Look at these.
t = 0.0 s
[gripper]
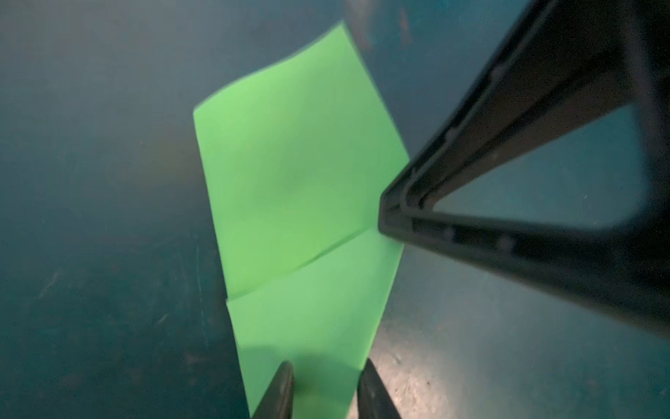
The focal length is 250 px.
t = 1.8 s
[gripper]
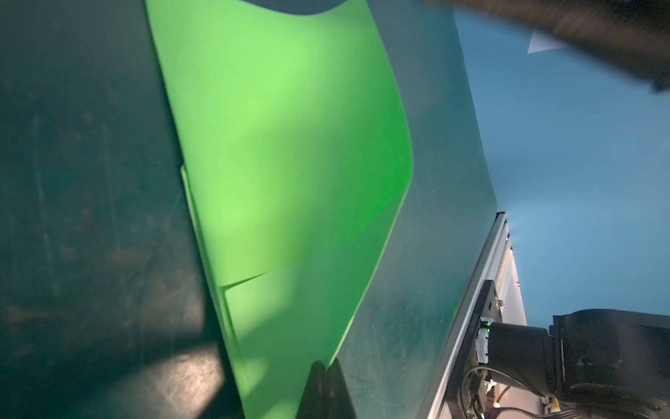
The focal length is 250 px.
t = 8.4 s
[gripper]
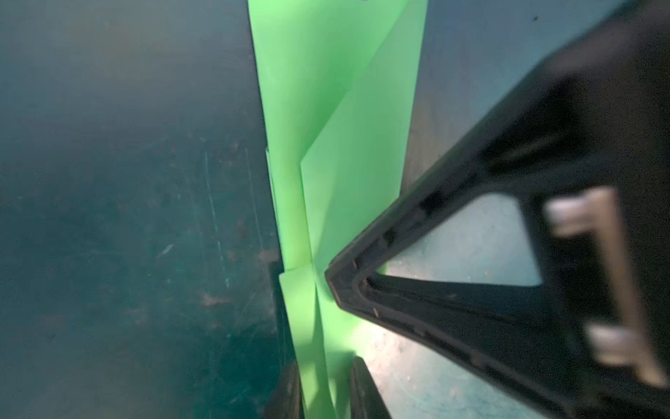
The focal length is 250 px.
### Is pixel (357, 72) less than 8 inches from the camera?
Yes

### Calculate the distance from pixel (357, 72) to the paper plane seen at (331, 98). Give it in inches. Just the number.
0.7

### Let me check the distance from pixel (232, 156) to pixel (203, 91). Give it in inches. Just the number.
1.0

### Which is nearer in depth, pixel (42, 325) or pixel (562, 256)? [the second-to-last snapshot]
pixel (42, 325)

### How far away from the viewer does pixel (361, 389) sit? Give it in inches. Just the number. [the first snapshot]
3.0

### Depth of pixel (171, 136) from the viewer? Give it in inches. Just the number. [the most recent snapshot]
3.5

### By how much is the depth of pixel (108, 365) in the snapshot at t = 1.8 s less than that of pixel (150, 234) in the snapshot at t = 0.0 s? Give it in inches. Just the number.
2.0

